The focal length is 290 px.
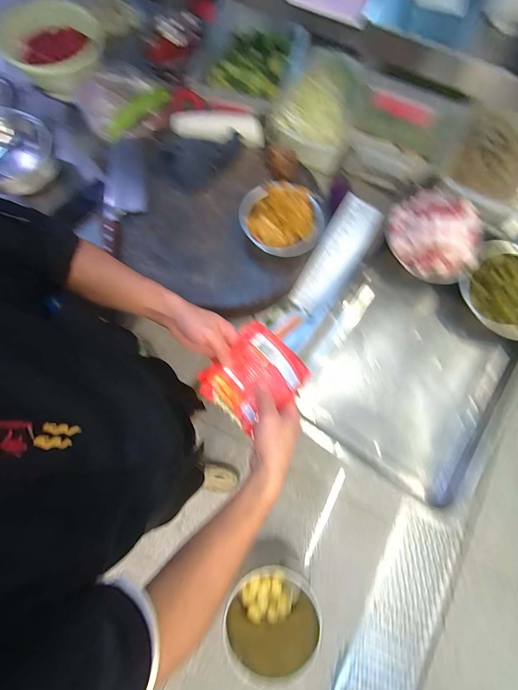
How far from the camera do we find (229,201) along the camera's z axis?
64.3 cm

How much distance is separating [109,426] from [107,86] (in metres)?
0.797

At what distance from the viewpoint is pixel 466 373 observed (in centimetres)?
62.6

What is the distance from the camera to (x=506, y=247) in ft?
2.107

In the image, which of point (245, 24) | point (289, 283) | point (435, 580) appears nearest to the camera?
point (289, 283)

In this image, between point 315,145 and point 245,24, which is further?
point 245,24

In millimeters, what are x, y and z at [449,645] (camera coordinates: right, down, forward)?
(882, 1391, 1354)

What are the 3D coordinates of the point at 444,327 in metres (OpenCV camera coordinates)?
(0.407, -0.038, 0.642)

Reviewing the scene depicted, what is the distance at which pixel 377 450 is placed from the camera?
1.894ft

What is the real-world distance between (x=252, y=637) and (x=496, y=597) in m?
1.120

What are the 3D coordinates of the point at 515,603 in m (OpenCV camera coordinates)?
(1.132, 1.142, 1.294)

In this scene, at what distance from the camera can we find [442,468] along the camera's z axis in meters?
0.571

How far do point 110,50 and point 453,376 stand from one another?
1151 millimetres

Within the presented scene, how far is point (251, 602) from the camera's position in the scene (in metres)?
1.254

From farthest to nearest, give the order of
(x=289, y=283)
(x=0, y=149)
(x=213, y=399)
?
1. (x=0, y=149)
2. (x=289, y=283)
3. (x=213, y=399)

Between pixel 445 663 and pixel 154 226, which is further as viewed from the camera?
pixel 445 663

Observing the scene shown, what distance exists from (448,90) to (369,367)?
51.1 centimetres

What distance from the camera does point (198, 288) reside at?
60.4 cm

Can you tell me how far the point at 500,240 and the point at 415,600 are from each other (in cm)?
150.3

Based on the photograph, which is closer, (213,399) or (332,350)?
(213,399)

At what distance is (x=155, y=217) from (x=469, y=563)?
202.8 centimetres

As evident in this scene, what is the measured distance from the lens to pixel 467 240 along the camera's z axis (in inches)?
22.68

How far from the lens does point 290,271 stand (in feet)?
2.008
